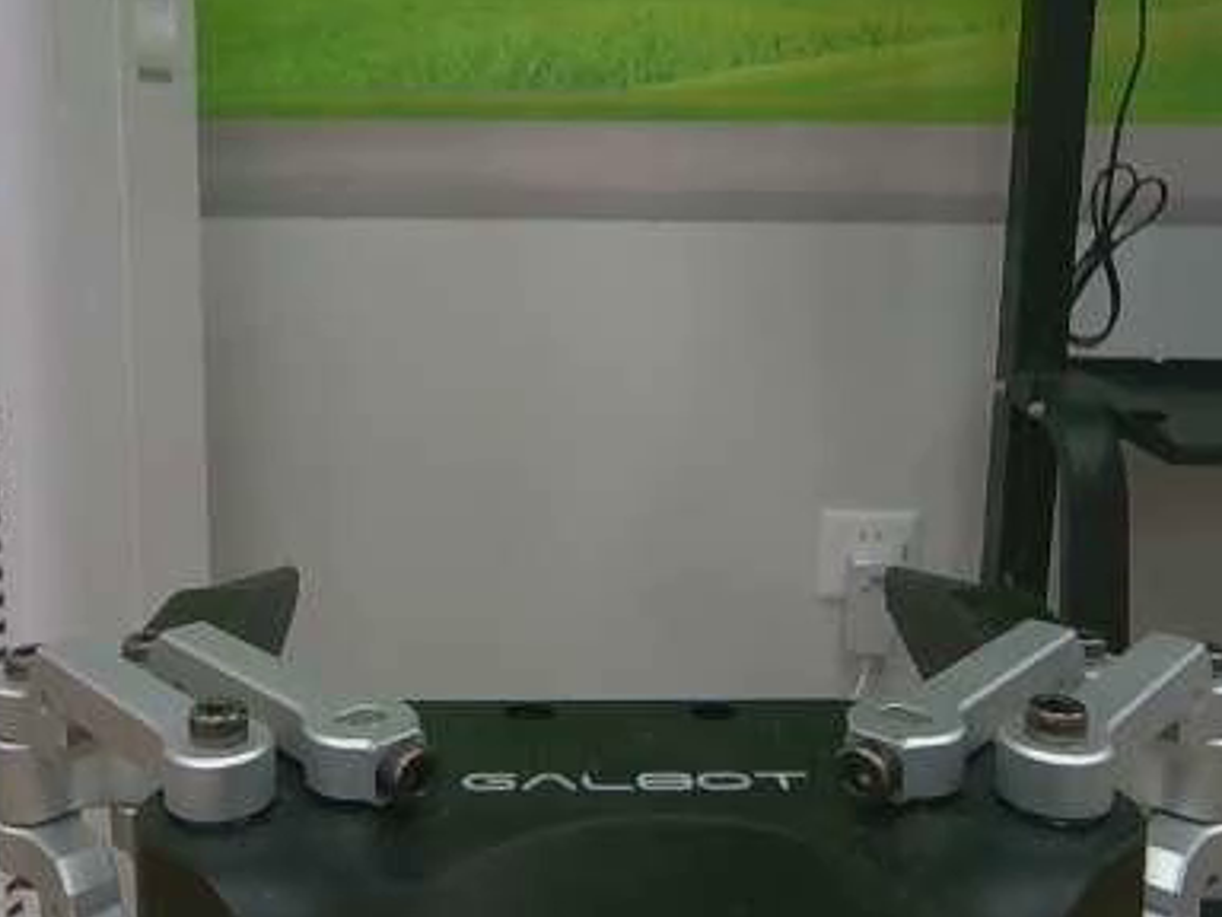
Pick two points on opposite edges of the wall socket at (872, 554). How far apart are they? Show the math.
Physical size ≈ 7.9 cm
Edge pixels: (819, 554), (911, 554)
Size in pixels = 911 - 819 = 92 px
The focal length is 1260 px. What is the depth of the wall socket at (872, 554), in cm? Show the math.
Depth = focal length * physical size / size in pixels = 1260 * 7.9 / 92 = 108.2 cm
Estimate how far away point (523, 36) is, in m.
1.06
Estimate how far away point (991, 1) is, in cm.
102.9
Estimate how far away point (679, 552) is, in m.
1.12
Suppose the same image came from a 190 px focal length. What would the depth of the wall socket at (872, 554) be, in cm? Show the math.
Depth = focal length * physical size / size in pixels = 190 * 7.9 / 92 = 16.3 cm
